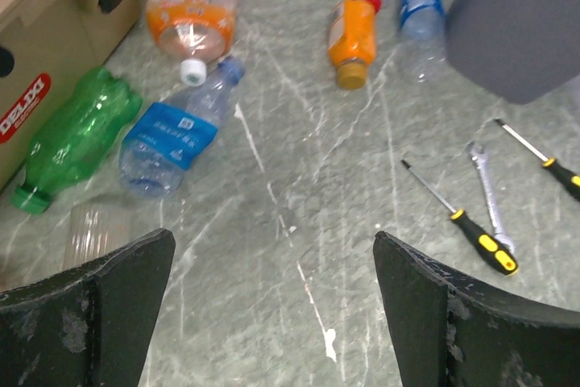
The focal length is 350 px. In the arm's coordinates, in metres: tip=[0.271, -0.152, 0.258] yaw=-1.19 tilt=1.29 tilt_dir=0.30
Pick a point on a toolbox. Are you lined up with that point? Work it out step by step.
Toolbox: pixel (25, 44)
Where the gripper would land, going straight down: (221, 297)
Error right in the picture: about -0.183 m
Error up in the picture: about 0.177 m
Picture right, in the arm's axes = (cos(yaw), sin(yaw)) = (cos(-1.19), sin(-1.19)) = (0.372, -0.928)
Picture up, in the arm's axes = (-sin(yaw), cos(yaw)) = (0.928, 0.372)
Move = error right * picture right + error up * picture up = -0.183 * (0.372, -0.928) + 0.177 * (0.928, 0.372) = (0.096, 0.236) m
Goal = tip + move = (0.271, -0.152) + (0.096, 0.236) = (0.367, 0.084) m
Length of the move = sqrt(0.096^2 + 0.236^2) = 0.255 m
Lined up (within 0.02 m)? 0.255 >= 0.02, so no
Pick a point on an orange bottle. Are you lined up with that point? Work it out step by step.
Orange bottle: pixel (352, 30)
Where the gripper would land, going straight down: (221, 297)
Error right in the picture: about 0.141 m
Error up in the picture: about 0.345 m
Picture right, in the arm's axes = (cos(yaw), sin(yaw)) = (cos(-1.19), sin(-1.19)) = (0.372, -0.928)
Picture up, in the arm's axes = (-sin(yaw), cos(yaw)) = (0.928, 0.372)
Move = error right * picture right + error up * picture up = 0.141 * (0.372, -0.928) + 0.345 * (0.928, 0.372) = (0.373, -0.003) m
Goal = tip + move = (0.271, -0.152) + (0.373, -0.003) = (0.644, -0.155) m
Length of the move = sqrt(0.373^2 + (-0.003)^2) = 0.373 m
Lined up (within 0.02 m)? 0.373 >= 0.02, so no
